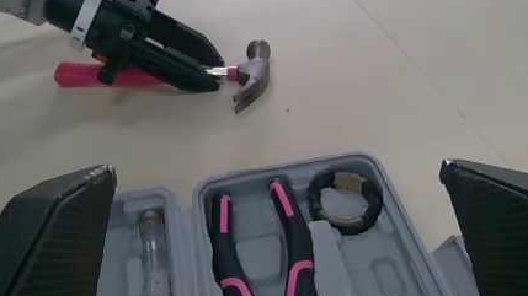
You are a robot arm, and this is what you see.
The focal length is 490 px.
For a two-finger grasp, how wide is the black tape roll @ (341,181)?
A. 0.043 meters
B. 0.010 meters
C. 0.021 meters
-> A. 0.043 meters
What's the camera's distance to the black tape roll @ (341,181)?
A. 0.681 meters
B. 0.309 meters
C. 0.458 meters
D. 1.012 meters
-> B. 0.309 meters
